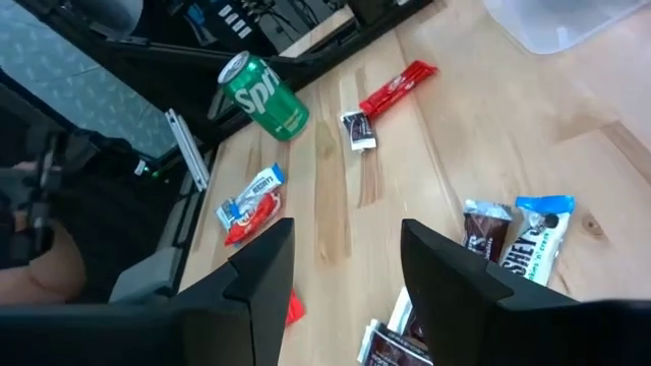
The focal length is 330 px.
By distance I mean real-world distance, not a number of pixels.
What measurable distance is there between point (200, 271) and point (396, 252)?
0.919 ft

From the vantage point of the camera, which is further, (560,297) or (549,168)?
(549,168)

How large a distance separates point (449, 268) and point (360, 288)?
0.694 ft

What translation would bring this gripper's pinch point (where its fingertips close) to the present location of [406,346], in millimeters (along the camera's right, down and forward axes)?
(44, 91, 109)

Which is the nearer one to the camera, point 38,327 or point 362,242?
point 38,327

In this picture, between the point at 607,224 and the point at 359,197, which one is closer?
the point at 607,224

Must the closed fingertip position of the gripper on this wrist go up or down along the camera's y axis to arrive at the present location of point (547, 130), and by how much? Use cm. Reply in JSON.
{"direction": "up", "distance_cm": 5.7}

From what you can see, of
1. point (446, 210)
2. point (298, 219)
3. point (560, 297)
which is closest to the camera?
point (560, 297)

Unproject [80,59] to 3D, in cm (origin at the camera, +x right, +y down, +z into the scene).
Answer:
(-175.4, -87.9, 236.5)

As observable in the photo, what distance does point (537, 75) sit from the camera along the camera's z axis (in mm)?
281

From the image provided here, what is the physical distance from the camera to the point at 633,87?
22.8 cm

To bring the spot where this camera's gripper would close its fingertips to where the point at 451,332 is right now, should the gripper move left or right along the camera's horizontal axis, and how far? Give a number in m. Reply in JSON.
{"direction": "right", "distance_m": 0.019}

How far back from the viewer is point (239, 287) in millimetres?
63

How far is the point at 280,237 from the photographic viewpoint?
8.9cm

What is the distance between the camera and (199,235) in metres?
0.489

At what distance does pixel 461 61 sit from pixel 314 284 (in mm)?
273

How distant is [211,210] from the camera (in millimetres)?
508

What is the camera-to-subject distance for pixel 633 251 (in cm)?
18.1

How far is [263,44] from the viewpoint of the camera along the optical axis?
1748mm

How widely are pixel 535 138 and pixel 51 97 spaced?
112.45 inches

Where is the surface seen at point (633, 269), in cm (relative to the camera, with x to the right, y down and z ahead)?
(16.7, 4.8, 17.7)

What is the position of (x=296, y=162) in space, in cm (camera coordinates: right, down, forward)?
(-3.6, -2.5, 43.9)

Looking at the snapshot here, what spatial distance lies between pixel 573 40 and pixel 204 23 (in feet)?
5.665

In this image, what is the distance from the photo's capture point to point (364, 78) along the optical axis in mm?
446

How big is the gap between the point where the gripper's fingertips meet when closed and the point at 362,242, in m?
0.196

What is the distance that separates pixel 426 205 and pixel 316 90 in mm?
297

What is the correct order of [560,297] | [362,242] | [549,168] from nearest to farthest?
[560,297] < [549,168] < [362,242]
